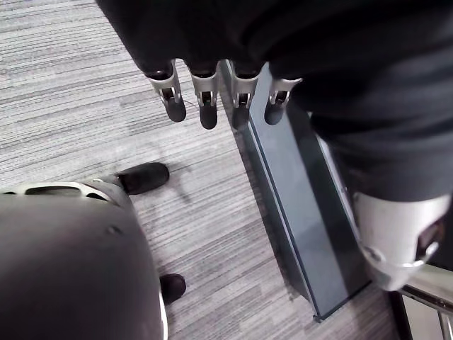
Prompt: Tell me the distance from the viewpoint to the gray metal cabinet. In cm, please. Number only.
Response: 51.8

